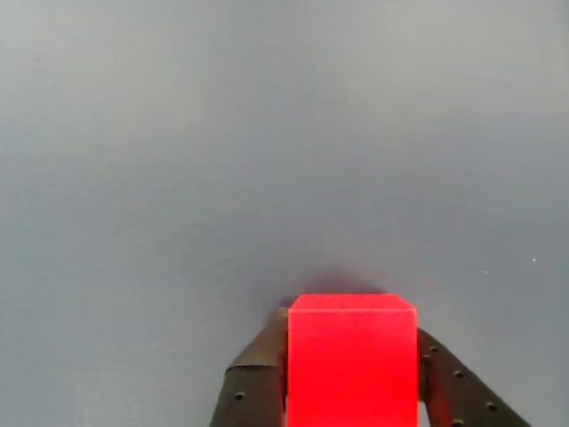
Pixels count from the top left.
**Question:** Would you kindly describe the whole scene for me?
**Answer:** A bright red block sits between two dark gripper fingers at the bottom of the view. Behind it is a plain, smooth grey surface that fills most of the photo and is otherwise nearly empty.

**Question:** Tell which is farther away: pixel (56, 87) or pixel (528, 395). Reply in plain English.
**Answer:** My answer is pixel (56, 87).

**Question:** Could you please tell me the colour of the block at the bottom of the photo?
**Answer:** Bright red

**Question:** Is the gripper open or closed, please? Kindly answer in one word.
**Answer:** Closed

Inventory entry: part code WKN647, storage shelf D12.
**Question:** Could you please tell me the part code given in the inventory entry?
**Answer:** The part code is WKN647.

